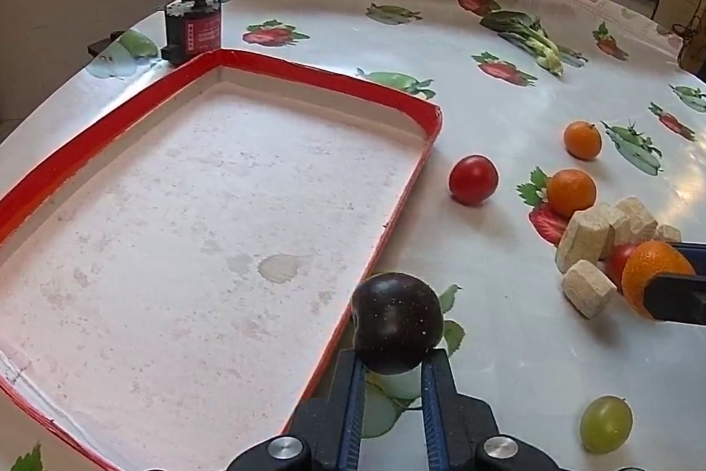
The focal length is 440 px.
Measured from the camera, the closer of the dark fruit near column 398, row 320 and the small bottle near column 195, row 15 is the dark fruit.
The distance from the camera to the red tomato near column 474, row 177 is 0.27 m.
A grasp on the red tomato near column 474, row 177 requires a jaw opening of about 0.03 m.
